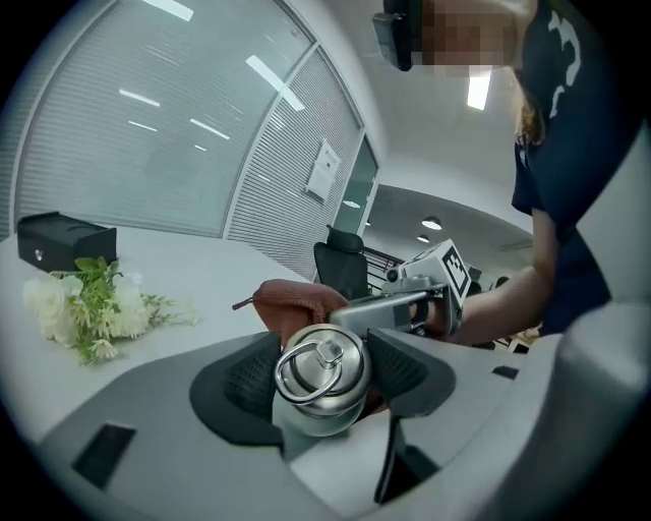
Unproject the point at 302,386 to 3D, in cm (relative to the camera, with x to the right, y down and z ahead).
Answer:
(-1.1, 6.4, 6.3)

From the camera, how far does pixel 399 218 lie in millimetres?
3208

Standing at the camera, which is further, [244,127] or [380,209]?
[380,209]

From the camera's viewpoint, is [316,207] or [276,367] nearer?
[276,367]

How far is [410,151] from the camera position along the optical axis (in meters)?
2.174

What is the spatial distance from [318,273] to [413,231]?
307.7 cm

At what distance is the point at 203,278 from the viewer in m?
0.320

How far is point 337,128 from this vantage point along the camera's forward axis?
1.162m

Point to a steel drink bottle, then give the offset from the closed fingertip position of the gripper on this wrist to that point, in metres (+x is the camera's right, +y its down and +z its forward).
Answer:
[323, 379], offset (-0.008, 0.007, -0.046)

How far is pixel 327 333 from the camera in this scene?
89 millimetres

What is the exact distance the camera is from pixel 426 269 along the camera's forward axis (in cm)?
15.3

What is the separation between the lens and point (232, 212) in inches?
29.49

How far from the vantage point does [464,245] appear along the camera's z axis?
256.6 cm

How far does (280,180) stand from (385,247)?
2969 millimetres

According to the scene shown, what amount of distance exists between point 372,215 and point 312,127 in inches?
109.15

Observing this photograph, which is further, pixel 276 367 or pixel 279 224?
pixel 279 224

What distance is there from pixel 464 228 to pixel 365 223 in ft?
7.404

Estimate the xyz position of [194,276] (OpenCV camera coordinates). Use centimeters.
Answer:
(-31.5, 4.6, 30.9)
